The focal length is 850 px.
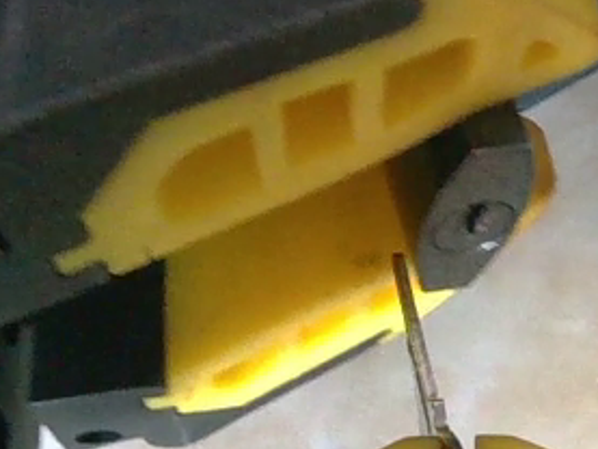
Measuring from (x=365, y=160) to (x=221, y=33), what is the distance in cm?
2.3

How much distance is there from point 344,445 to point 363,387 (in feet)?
0.038

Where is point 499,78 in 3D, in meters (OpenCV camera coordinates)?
(0.021, -0.015, 0.085)

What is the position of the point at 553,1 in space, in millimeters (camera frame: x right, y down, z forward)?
(26, -23, 84)

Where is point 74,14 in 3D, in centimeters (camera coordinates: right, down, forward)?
(-1.7, -1.6, 6.9)

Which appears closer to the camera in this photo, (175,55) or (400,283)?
(175,55)

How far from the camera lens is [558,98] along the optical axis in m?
0.168

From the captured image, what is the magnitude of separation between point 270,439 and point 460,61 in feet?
0.393

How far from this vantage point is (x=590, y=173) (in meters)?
0.155

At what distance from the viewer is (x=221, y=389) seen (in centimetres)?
11.0

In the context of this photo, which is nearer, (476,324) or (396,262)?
(396,262)

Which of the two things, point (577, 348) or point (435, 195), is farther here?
point (577, 348)

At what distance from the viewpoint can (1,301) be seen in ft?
0.261

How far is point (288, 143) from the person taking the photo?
77mm

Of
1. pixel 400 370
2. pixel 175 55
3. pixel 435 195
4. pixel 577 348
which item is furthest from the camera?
pixel 400 370

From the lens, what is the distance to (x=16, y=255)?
0.247 ft

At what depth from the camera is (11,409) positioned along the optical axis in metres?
0.106

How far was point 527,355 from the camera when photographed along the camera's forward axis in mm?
148

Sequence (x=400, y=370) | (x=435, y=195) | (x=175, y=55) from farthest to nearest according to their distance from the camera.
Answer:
1. (x=400, y=370)
2. (x=435, y=195)
3. (x=175, y=55)

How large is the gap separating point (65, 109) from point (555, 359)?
0.104 metres

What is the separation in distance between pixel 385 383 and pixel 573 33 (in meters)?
0.096

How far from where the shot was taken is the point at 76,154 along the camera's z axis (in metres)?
0.068
